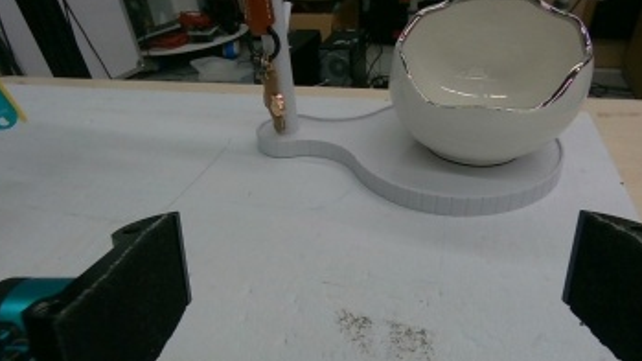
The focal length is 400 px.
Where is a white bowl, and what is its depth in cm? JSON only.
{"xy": [492, 74], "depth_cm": 32.1}
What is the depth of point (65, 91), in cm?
53.7
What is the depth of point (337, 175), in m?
0.32
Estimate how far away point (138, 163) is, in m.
0.36
